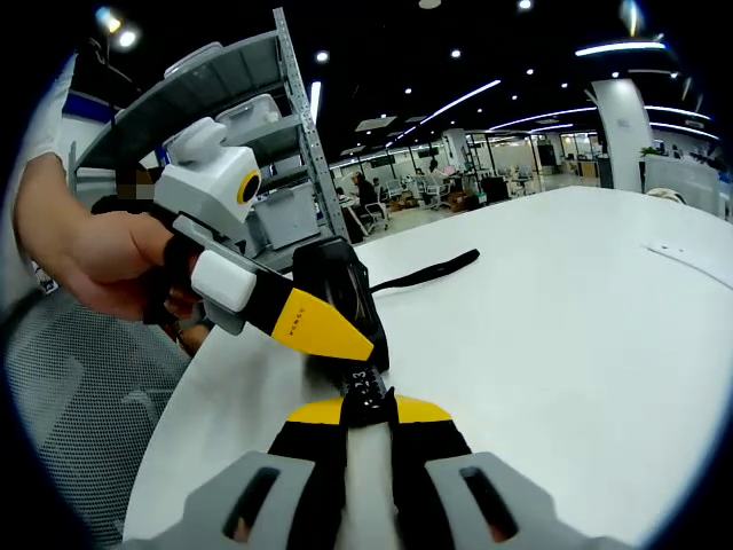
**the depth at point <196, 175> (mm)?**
111 millimeters

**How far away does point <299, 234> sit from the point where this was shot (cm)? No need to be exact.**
109 centimeters

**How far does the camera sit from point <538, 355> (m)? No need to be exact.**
0.11 meters

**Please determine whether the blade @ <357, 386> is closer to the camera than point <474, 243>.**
yes

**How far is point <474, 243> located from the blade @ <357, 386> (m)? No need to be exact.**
0.28 meters

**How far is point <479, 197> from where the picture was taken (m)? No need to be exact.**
3.87 meters

